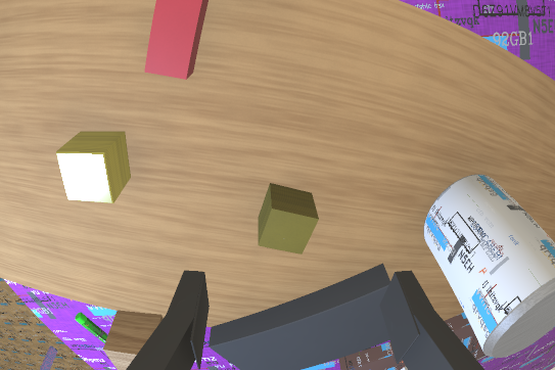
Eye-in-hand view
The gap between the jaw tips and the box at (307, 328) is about 17 centimetres.
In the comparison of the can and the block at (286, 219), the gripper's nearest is the block.
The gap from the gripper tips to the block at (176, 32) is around 12 centimetres.
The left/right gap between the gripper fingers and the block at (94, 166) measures 10 centimetres left.
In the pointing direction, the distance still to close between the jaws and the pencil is 9 centimetres.
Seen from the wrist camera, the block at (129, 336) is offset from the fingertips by 13 centimetres left.
